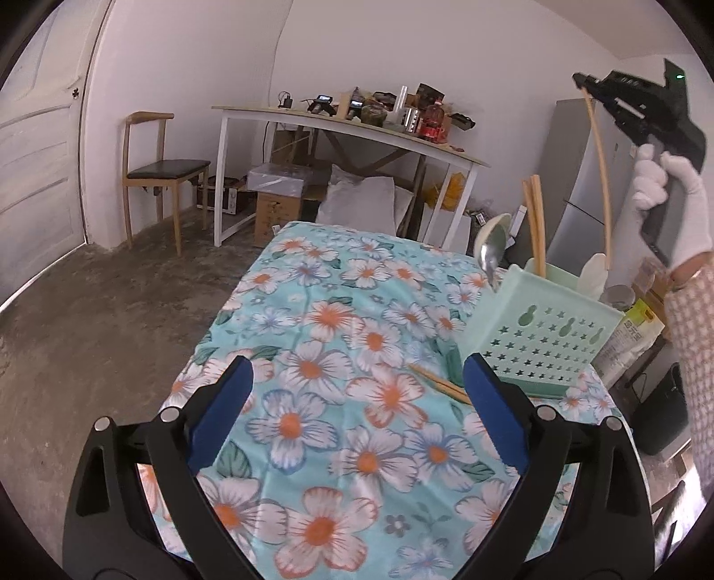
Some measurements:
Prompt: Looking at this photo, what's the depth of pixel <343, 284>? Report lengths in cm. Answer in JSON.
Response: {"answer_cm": 34.1}

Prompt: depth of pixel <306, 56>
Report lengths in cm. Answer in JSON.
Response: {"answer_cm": 170.6}

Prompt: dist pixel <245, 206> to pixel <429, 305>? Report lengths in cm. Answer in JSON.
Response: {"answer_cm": 171.8}

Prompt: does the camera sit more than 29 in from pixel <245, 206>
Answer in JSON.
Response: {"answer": true}

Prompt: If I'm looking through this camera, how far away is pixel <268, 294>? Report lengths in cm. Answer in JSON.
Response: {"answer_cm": 30.9}

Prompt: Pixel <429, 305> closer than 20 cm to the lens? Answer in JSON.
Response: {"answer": false}

